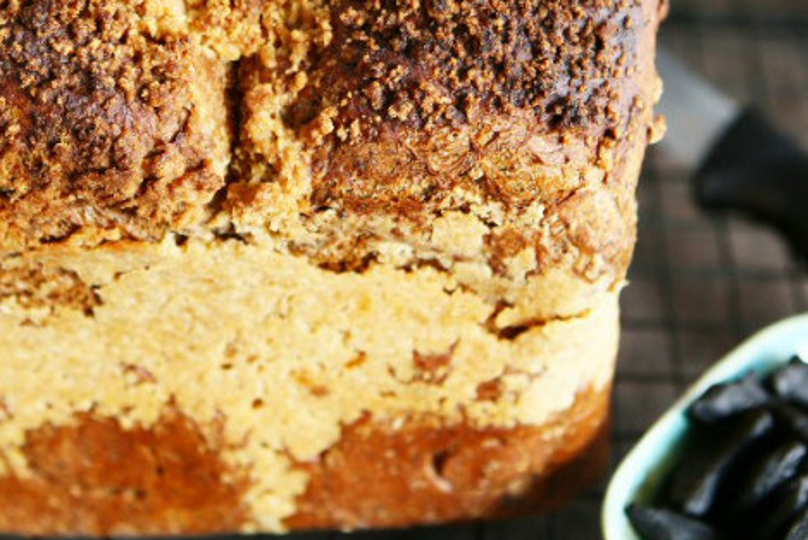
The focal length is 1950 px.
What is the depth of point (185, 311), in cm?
40.1
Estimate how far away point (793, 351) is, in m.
0.443
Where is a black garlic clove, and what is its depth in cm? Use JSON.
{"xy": [715, 461], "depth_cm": 41.8}
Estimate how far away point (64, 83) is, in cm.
37.8
